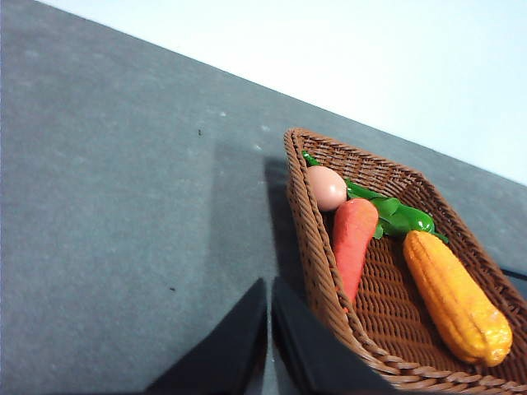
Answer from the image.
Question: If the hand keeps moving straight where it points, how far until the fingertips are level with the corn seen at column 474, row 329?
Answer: The along-axis distance from the fingertips to the corn seen at column 474, row 329 works out to 0.118 meters.

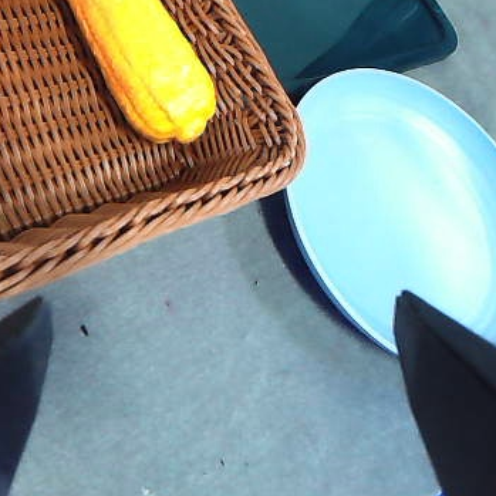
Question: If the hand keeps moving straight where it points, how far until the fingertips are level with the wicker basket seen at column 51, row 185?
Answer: The along-axis distance from the fingertips to the wicker basket seen at column 51, row 185 works out to 0.175 meters.

